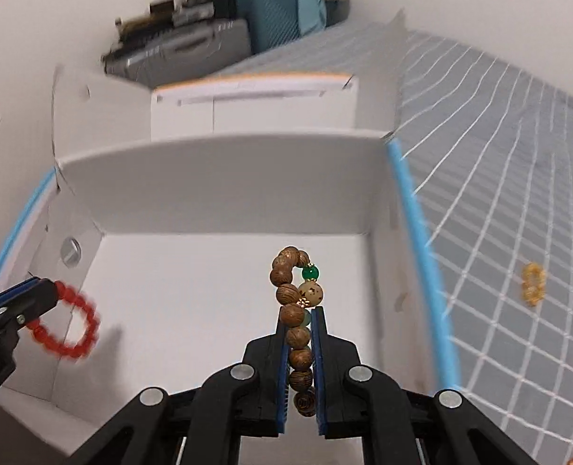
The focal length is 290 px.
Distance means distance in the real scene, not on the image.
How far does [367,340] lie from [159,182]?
23.6 cm

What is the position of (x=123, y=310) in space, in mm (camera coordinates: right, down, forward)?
(-168, 78, 257)

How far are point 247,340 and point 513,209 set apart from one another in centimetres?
38.5

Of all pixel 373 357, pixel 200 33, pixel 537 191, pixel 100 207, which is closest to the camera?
pixel 373 357

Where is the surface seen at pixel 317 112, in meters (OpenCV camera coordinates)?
(0.046, -0.184, 0.417)

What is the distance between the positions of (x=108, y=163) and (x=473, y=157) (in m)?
0.518

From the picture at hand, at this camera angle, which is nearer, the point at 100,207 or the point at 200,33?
the point at 100,207

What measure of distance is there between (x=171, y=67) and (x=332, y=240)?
2.371 ft

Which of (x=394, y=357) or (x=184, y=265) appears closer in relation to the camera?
(x=394, y=357)

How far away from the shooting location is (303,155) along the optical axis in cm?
22.7

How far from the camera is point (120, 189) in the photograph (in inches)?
10.43

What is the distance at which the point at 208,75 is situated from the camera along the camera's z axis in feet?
2.562

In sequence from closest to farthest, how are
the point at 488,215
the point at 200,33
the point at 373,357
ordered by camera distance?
1. the point at 373,357
2. the point at 488,215
3. the point at 200,33

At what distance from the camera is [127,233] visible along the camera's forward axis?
0.321 metres

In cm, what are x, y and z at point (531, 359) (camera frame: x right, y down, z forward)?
(23.1, 11.9, 18.2)

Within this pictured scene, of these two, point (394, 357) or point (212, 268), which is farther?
point (212, 268)

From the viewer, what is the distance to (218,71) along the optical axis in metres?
0.798

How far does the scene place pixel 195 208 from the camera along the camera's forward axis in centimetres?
28.2

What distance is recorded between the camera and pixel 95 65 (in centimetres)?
68.0

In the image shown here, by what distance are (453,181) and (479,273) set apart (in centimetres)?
16.0

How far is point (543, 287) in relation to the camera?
0.758 ft

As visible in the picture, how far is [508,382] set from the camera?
17.5 centimetres

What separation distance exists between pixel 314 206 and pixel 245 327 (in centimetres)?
12.6
